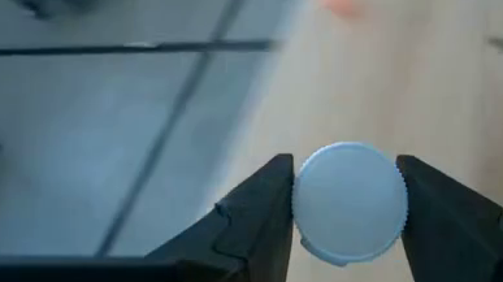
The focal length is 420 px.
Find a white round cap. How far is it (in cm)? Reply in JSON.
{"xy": [350, 187], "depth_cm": 9.1}
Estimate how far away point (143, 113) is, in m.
2.131
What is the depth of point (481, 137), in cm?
43.2
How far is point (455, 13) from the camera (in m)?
0.541
